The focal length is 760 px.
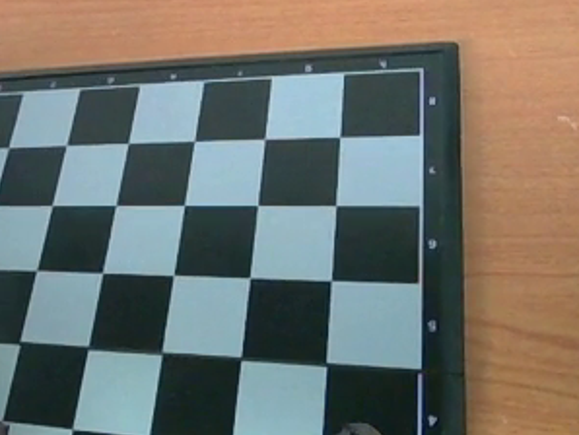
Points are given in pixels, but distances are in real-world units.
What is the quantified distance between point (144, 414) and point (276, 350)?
5.5cm

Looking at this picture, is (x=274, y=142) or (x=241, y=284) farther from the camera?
(x=274, y=142)

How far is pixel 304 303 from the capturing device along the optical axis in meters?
0.29

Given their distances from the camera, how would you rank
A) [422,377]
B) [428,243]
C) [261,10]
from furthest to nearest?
[261,10] → [428,243] → [422,377]

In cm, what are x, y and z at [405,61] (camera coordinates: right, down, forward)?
(4.8, -6.7, 33.4)

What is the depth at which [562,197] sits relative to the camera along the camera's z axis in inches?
12.34

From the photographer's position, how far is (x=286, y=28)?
0.37 meters

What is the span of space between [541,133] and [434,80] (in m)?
0.05

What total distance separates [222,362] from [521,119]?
15.9cm

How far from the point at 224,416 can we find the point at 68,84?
0.18m

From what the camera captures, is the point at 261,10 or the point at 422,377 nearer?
the point at 422,377

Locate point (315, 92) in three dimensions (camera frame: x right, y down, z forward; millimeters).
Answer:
(11, -54, 335)

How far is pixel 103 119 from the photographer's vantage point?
349mm

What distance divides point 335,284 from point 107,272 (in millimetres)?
95

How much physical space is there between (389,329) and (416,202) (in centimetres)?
5.2

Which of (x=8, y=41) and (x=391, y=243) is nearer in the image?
(x=391, y=243)

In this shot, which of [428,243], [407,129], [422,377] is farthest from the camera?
[407,129]

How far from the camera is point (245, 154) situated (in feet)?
1.07

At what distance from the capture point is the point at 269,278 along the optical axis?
0.30m

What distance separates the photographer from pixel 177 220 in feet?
1.05

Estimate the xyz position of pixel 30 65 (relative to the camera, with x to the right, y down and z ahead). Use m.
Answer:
(-0.140, -0.083, 0.394)

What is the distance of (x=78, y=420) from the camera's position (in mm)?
288

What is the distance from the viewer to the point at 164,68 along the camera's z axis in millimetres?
356
